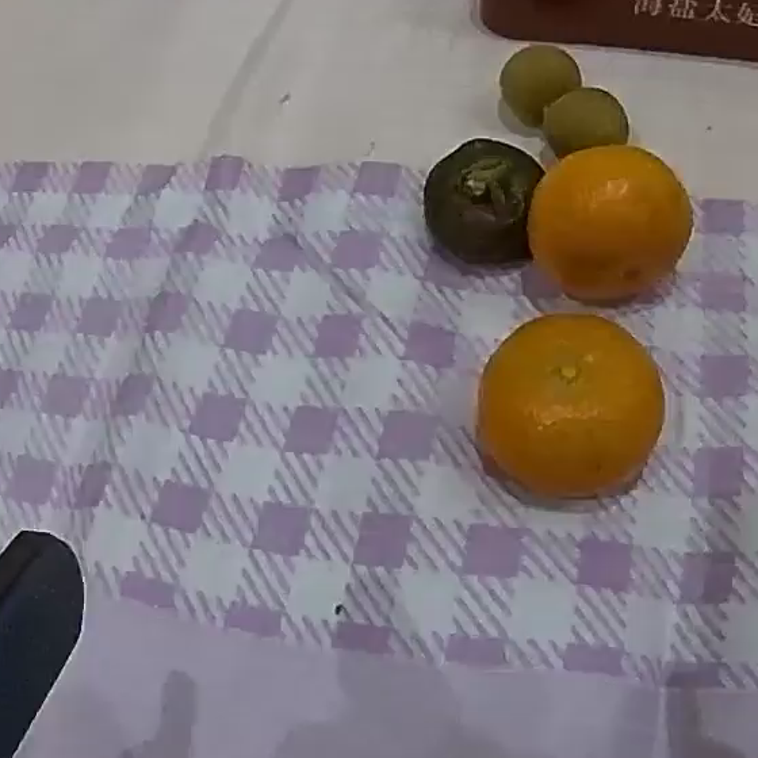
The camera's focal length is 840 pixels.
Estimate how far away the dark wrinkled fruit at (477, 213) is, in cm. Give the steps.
Real size ≈ 3.6 cm
Endpoints: (469, 262), (490, 138)
Apparent size = √((490 − 469)² + (262 − 138)²) = 126 px
Distance from the camera = focal length × real size / apparent size = 840 × 3.6 / 126 = 24.0 cm
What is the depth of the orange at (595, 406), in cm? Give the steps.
Real size ≈ 4.3 cm
Endpoints: (477, 406), (663, 406)
Apparent size = 663 − 477 = 186 px
Distance from the camera = focal length × real size / apparent size = 840 × 4.3 / 186 = 19.4 cm
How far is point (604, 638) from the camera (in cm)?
17.9
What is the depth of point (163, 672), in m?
0.186
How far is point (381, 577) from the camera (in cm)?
19.2
